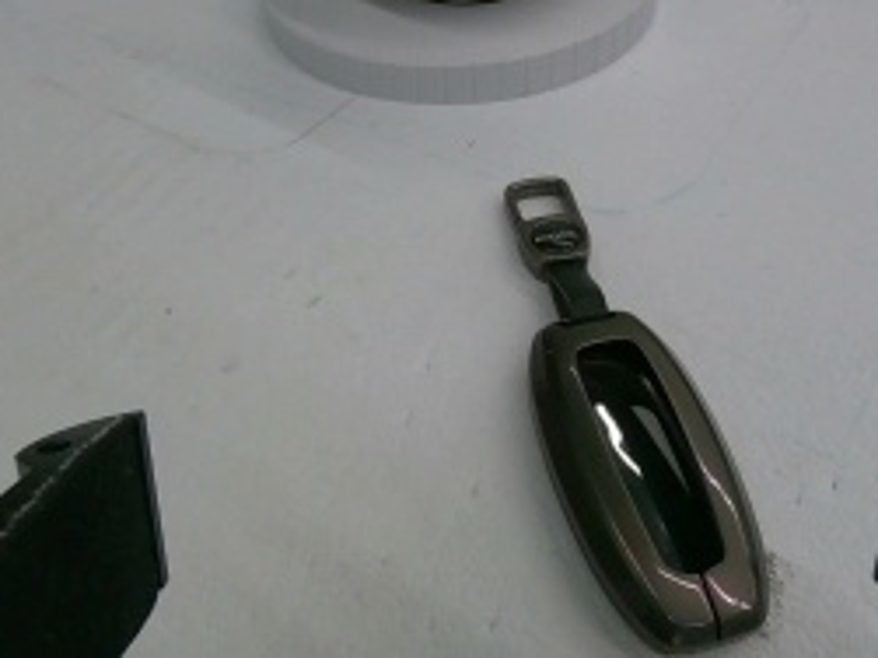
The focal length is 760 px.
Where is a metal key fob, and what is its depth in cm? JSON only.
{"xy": [652, 491], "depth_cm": 17.5}
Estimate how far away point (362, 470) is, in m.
0.195
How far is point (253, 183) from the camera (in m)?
0.265
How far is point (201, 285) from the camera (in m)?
0.237
